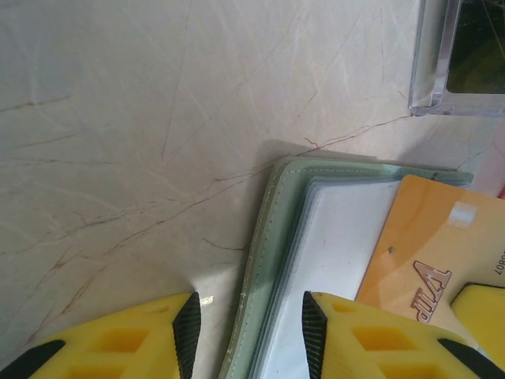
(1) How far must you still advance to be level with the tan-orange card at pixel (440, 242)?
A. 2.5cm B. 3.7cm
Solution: B
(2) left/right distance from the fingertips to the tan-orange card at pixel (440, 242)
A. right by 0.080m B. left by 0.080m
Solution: A
